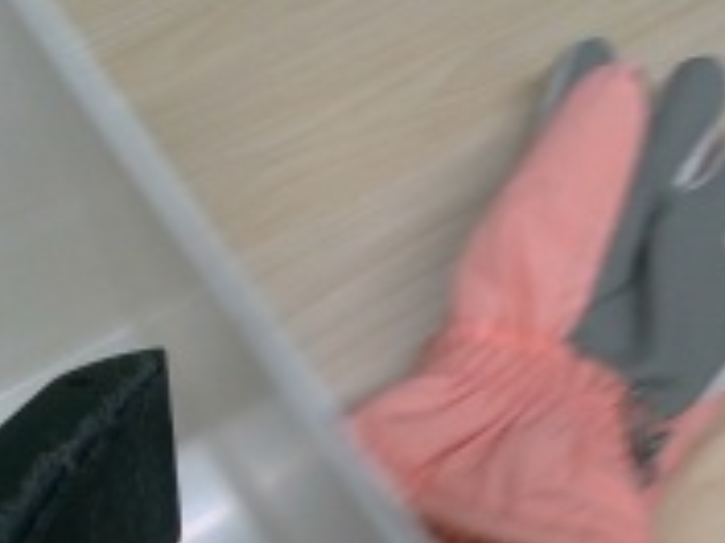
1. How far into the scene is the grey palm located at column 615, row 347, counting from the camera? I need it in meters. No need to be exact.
~0.26 m
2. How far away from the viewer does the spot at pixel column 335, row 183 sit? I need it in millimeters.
~328 mm
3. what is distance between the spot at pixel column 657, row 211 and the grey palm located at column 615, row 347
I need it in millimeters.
~52 mm
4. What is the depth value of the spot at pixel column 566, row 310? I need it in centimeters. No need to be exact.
~26 cm
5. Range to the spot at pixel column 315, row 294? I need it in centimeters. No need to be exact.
~30 cm
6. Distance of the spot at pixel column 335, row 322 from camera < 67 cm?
Yes
